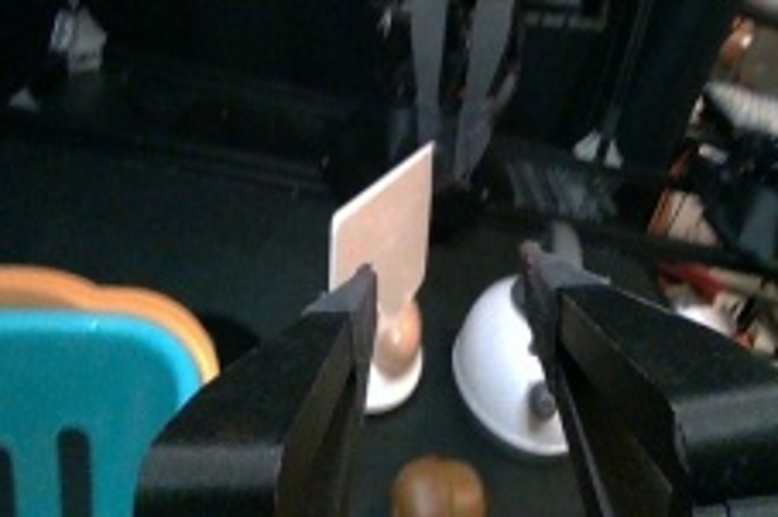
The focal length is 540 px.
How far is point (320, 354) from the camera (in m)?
0.096
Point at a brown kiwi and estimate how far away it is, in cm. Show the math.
Position in the image: (433, 508)
Opposite edges: (392, 511), (484, 511)
Span in the image = 484 - 392 = 92 px
Physical span ~ 6.3 cm
Depth = focal length * physical span / span in the image = 540 * 6.3 / 92 = 37.0 cm
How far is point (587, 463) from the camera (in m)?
0.110
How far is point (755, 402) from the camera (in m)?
0.074
